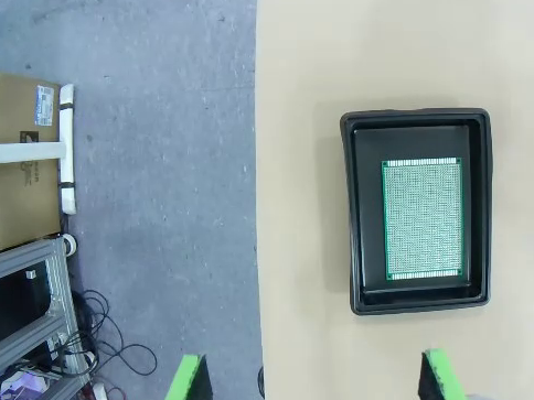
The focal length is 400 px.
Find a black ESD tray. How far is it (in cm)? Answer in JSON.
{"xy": [376, 137], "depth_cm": 36.7}
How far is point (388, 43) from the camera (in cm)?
35.0
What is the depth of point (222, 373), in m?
1.44
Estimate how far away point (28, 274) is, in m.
1.11
